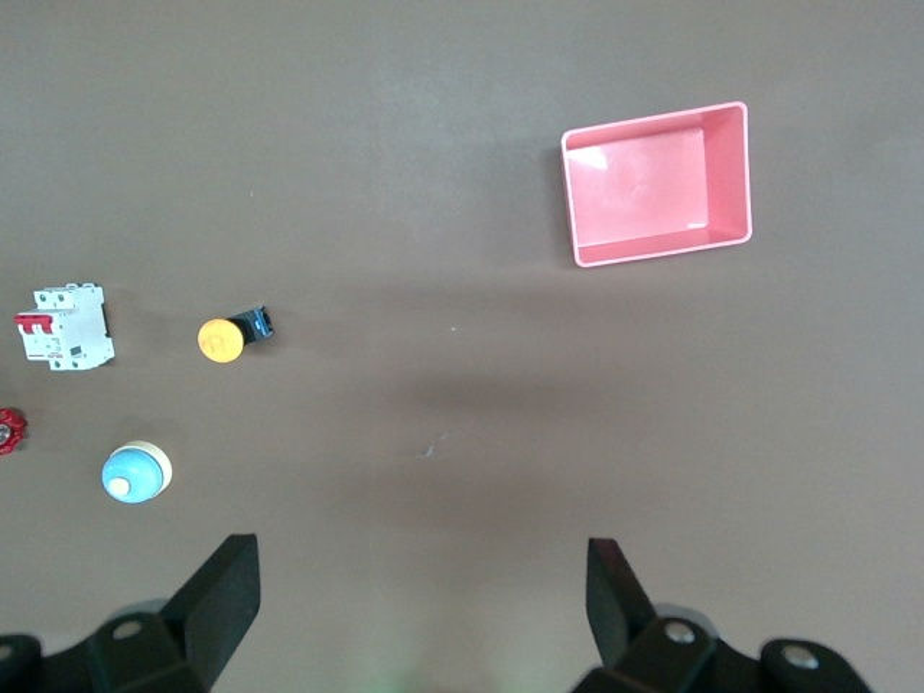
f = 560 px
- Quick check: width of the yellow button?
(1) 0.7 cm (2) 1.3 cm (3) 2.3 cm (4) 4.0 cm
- 4
